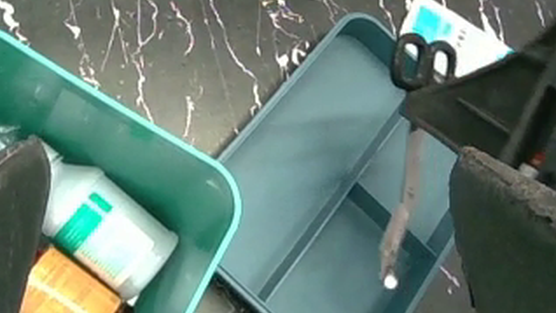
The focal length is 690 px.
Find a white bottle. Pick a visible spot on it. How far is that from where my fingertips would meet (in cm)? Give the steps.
Where the fingertips would meet: pixel (244, 160), depth ~ 14.9 cm
White bottle: pixel (93, 221), depth ~ 36.4 cm
Forward = object depth - fingertip depth = 36.4 - 14.9 = 21.5 cm
Right of the fingertips ~ -8.3 cm
Down from the fingertips ~ 6.0 cm
Distance = sqrt(forward**2 + right**2 + down**2) = sqrt(21.5**2 + (-8.3)**2 + 6.0**2) = 23.8 cm
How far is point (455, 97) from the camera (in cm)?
36.3
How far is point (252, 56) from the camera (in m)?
0.486
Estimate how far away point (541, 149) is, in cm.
32.0
